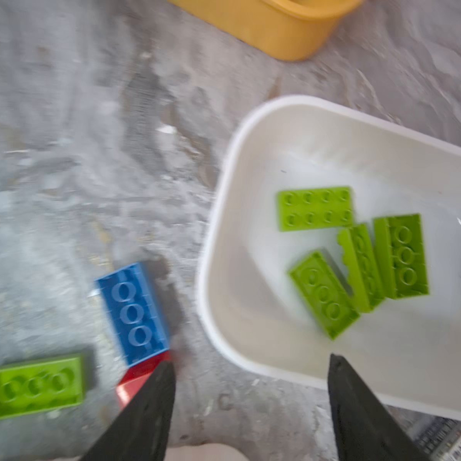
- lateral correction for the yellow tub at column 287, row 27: right
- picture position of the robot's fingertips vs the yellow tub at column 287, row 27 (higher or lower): lower
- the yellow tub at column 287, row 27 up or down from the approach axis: up
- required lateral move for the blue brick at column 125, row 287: left
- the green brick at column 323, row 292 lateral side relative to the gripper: right
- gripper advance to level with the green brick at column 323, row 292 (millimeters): 106
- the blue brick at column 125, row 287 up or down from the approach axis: down
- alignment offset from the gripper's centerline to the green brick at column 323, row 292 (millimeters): right: 65; down: 55
